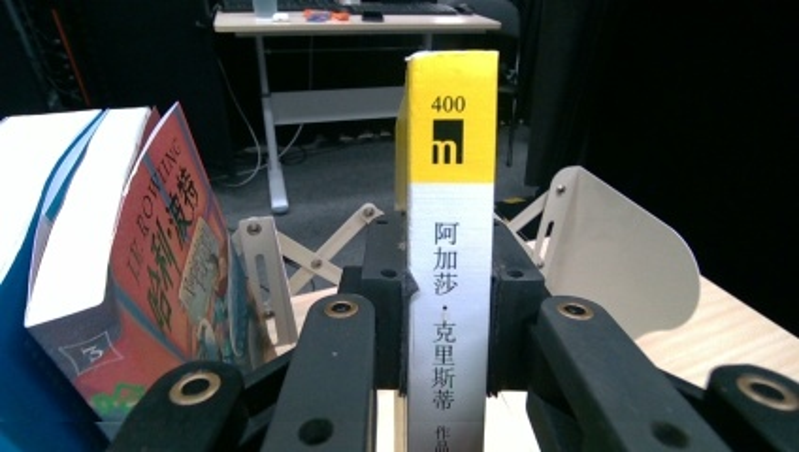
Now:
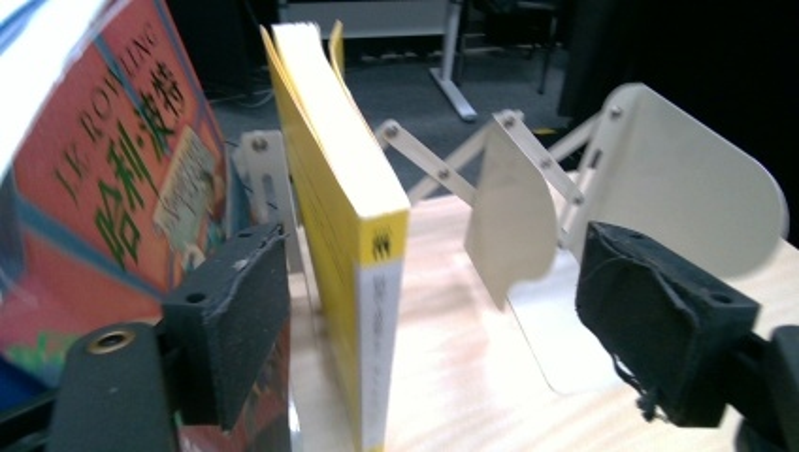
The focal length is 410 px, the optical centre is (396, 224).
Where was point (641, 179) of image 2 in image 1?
[589, 245]
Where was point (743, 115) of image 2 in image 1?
[687, 182]
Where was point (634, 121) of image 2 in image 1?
[576, 196]
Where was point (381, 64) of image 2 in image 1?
[359, 144]
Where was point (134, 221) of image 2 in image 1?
[167, 298]
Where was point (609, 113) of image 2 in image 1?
[555, 190]
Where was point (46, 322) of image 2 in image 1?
[124, 374]
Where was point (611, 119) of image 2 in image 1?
[557, 195]
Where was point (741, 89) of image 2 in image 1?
[681, 159]
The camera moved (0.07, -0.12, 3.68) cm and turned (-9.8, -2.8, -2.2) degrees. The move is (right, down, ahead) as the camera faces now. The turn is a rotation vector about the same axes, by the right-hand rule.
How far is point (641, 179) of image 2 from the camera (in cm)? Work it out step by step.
Same point in image 1: (589, 245)
Lens distortion: small
Without the rotation = (589, 245) rotated by (9.8, 2.8, 2.2) degrees = (615, 182)
Disparity in x = 615 − 641 = -26 px
Pixels from centre = 615 − 396 = 219 px
Depth = (focal length × move right − pixels from centre × move ahead) ÷ disparity = (410 × 0.07 − 219 × 3.68) ÷ (-26) = (28.7 − 805.92) ÷ (-26) = -777.22 ÷ (-26) = 29.9 cm
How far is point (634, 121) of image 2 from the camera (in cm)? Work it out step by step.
Same point in image 1: (576, 196)
Lens distortion: small
Without the rotation = (576, 196) rotated by (9.8, 2.8, 2.2) degrees = (608, 130)
Disparity in x = 608 − 634 = -26 px
Pixels from centre = 608 − 396 = 212 px
Depth = (focal length × move right − pixels from centre × move ahead) ÷ disparity = (410 × 0.07 − 212 × 3.68) ÷ (-26) = (28.7 − 780.16) ÷ (-26) = -751.46 ÷ (-26) = 28.9 cm
